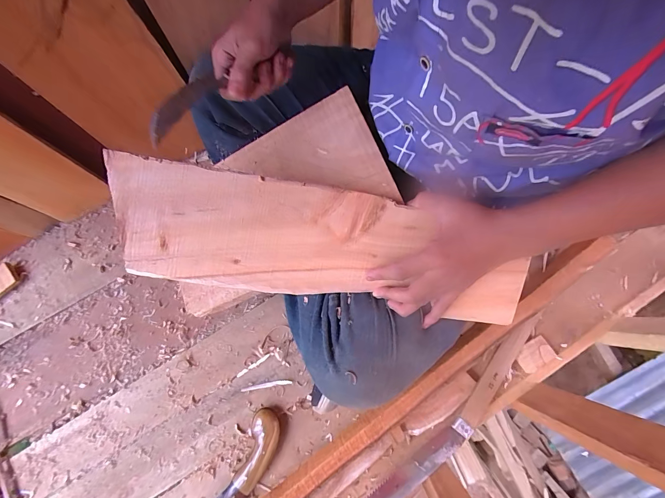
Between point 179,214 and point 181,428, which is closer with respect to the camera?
point 179,214

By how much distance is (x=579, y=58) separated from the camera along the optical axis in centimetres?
17.0

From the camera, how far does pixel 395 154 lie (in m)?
0.390

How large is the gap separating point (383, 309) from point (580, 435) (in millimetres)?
289

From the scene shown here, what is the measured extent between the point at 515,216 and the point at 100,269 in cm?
67.1

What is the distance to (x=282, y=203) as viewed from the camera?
34.7 cm

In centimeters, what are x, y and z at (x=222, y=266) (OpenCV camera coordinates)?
(-12.0, 1.9, 34.8)

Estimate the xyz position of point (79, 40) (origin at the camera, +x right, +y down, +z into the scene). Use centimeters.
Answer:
(-31.2, -25.7, 39.4)

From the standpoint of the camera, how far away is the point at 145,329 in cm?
57.2

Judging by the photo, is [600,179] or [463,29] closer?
[463,29]

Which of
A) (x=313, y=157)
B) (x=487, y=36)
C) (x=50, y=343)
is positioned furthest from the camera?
(x=50, y=343)

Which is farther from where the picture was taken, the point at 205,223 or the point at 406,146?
the point at 406,146

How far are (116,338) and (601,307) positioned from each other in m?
0.858

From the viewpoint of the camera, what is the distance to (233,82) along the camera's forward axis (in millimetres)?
339

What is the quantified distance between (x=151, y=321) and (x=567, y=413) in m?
0.664

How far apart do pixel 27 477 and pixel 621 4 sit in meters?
0.869

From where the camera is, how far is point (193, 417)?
0.538 m

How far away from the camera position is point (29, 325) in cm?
57.5

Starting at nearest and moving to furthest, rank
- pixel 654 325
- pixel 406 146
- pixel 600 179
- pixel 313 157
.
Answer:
pixel 600 179, pixel 406 146, pixel 313 157, pixel 654 325

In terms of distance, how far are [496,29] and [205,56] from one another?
45.2 cm

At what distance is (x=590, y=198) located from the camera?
302 mm

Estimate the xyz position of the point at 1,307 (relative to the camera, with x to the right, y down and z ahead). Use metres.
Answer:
(-0.600, 0.106, 0.579)

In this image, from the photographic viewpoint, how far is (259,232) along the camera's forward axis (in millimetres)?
348
